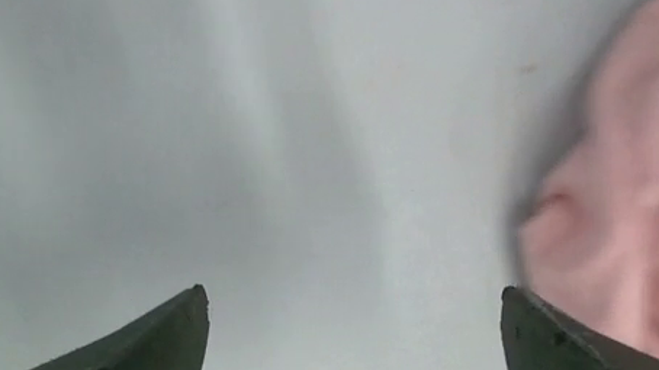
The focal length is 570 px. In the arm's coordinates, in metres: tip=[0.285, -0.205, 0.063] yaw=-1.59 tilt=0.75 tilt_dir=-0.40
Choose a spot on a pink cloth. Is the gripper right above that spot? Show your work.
Pink cloth: at (639, 245)
Spot straight below the gripper: (296, 250)
Gap right in the picture ≈ 0.159 m
Gap up in the picture ≈ -0.011 m
Picture right, in the arm's axes = (cos(yaw), sin(yaw)) = (cos(-1.59), sin(-1.59)) = (-0.019, -1.000)
Picture up, in the arm's axes = (-sin(yaw), cos(yaw)) = (1.000, -0.019)
Move = gap right × picture right + gap up × picture up = 0.159 × (-0.019, -1.000) + (-0.011) × (1.000, -0.019) = (-0.014, -0.159) m
Target = tip + move = (0.285, -0.205) + (-0.014, -0.159) = (0.271, -0.364) m
Length of the move = √((-0.014)² + (-0.159)²) = 0.160 m
Lined up (within 0.02 m)? 0.160 ≥ 0.02, so no
